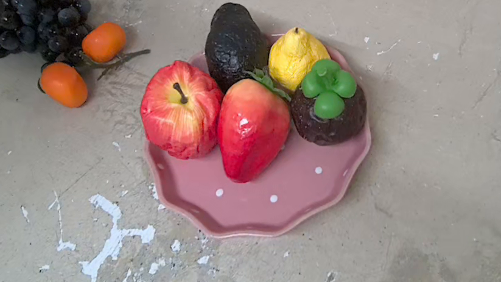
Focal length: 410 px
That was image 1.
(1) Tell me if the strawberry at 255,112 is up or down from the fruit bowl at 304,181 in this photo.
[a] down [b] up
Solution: b
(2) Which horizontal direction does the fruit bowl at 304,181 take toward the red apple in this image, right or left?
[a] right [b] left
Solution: b
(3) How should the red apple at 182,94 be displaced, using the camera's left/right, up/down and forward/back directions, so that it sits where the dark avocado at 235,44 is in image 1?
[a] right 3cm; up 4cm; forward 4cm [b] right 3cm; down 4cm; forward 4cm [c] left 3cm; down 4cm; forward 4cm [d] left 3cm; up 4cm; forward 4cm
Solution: a
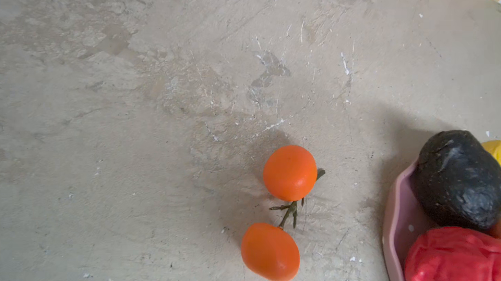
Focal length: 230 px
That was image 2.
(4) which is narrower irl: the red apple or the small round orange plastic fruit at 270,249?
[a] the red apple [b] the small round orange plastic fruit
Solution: b
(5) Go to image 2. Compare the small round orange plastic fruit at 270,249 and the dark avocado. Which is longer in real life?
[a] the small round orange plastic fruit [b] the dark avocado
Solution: b
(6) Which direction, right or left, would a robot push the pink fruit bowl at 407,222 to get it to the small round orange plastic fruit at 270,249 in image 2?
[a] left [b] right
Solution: a
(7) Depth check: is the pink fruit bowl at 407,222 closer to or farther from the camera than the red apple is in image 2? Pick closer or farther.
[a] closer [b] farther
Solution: b
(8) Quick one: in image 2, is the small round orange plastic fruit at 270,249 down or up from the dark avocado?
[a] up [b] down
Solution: b
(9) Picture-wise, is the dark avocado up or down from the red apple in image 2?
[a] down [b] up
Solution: b
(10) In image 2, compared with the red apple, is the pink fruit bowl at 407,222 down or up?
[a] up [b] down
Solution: a
